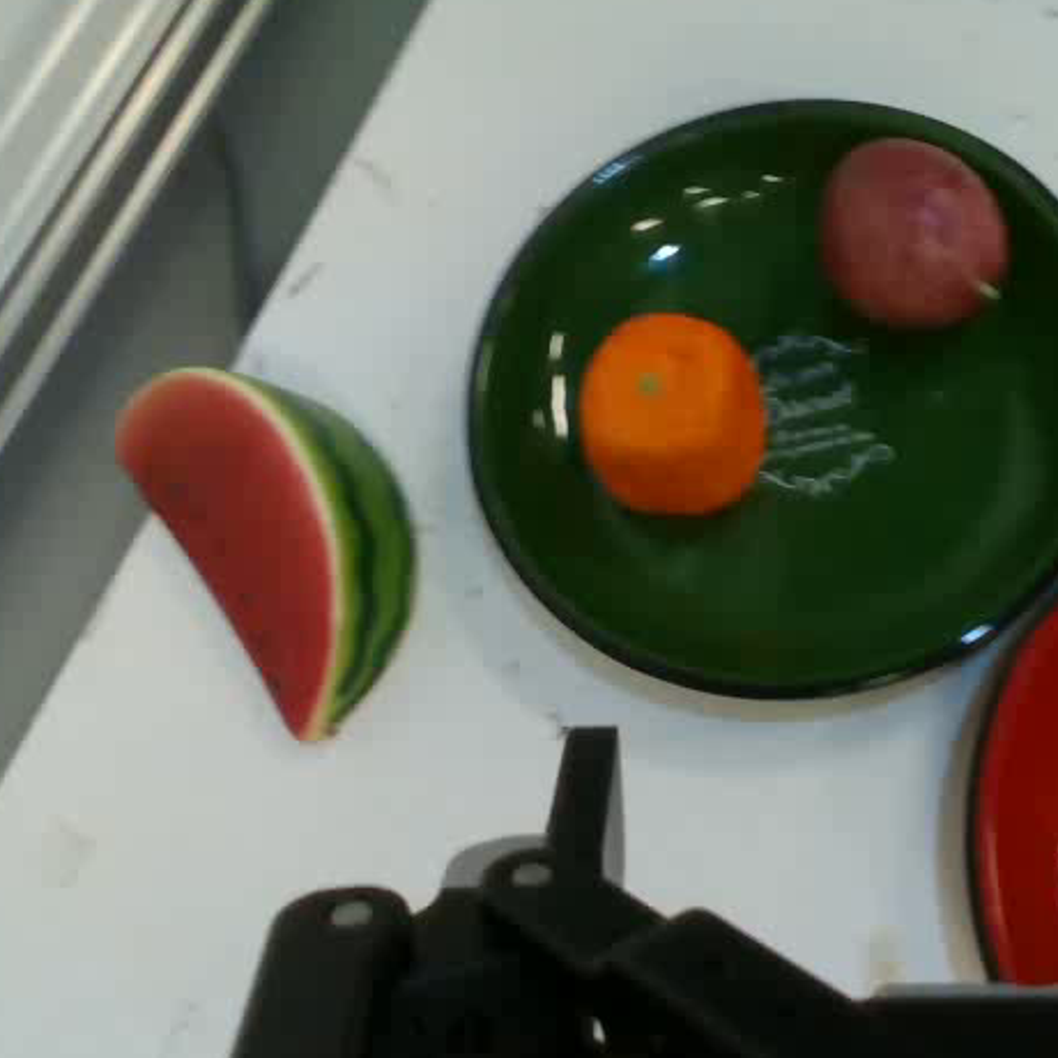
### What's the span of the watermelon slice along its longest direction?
12.4cm

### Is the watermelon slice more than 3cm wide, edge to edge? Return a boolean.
True

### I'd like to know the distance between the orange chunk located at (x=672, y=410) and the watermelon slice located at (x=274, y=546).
14.3cm

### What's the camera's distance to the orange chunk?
45.1cm

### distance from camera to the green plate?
46.7cm

